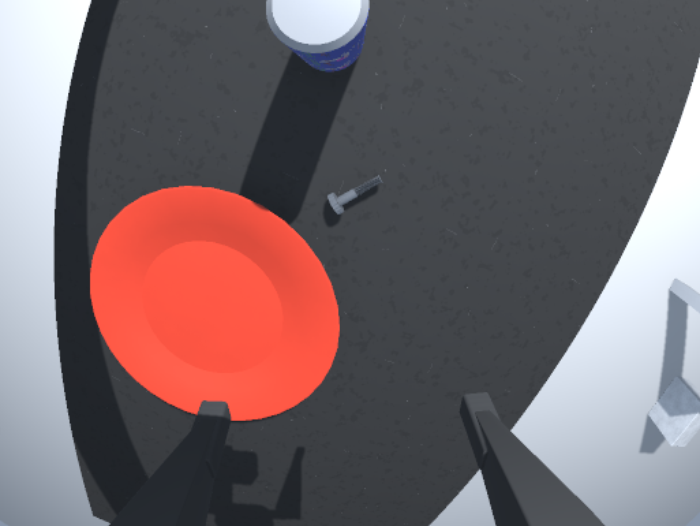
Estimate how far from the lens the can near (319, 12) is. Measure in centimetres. About 17.4 centimetres
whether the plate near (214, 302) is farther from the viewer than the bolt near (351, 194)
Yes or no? Yes
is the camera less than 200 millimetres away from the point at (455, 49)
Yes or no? No
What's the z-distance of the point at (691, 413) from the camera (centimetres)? About 140.7 centimetres
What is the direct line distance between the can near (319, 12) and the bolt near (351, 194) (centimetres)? About 17.4 centimetres
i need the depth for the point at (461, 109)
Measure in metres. About 0.316 metres
